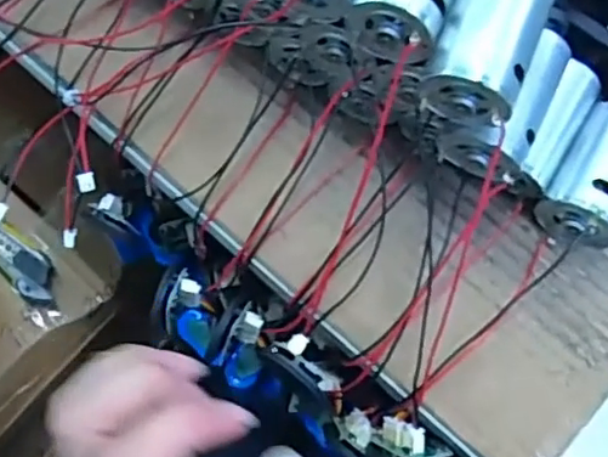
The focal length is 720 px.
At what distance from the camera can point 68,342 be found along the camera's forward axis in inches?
23.33

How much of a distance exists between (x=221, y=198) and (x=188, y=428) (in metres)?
0.13

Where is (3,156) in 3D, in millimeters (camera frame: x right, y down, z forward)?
(-261, -63, 600)

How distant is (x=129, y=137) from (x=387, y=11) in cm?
14.1

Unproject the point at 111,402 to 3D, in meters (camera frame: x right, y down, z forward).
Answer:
(-0.062, 0.055, 0.231)

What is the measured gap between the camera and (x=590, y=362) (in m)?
0.33

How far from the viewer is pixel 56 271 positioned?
592 mm

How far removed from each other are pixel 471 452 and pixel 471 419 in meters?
0.01

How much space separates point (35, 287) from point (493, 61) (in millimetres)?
425

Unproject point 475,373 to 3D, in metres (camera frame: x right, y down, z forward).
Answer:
(0.073, 0.062, 0.327)

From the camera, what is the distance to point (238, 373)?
41.0 cm

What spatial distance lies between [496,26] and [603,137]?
3.55 inches

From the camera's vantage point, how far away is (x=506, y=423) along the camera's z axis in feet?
1.05

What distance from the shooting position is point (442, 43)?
0.886ft

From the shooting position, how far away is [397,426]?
330 mm

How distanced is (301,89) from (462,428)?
6.72 inches

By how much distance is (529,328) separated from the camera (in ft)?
1.09

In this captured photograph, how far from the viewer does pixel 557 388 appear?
32.6 centimetres
